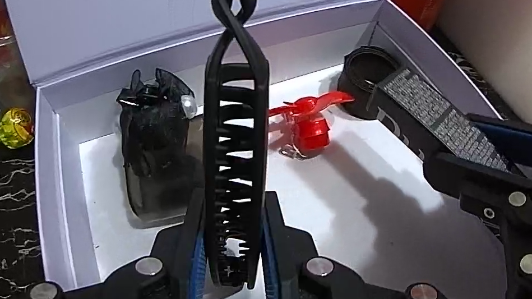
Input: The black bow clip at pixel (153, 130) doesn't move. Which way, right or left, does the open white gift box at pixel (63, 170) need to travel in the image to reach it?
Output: right
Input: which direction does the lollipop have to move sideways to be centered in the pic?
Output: right
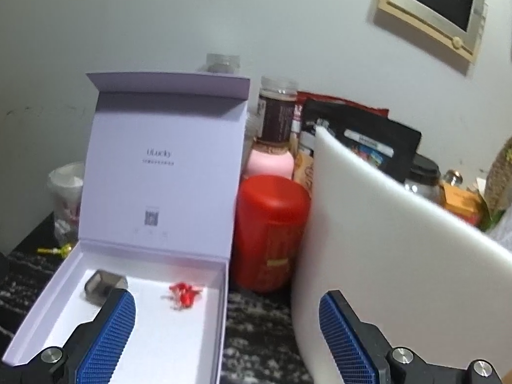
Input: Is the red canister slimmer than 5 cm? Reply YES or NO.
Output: NO
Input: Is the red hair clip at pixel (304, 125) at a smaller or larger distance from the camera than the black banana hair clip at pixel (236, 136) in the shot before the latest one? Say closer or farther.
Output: farther
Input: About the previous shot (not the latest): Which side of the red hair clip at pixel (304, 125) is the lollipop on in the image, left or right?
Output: left
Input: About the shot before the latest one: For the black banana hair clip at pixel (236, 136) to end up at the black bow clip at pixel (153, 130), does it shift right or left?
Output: left
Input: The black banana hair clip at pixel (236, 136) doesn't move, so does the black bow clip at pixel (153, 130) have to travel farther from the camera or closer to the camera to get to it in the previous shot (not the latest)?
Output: closer
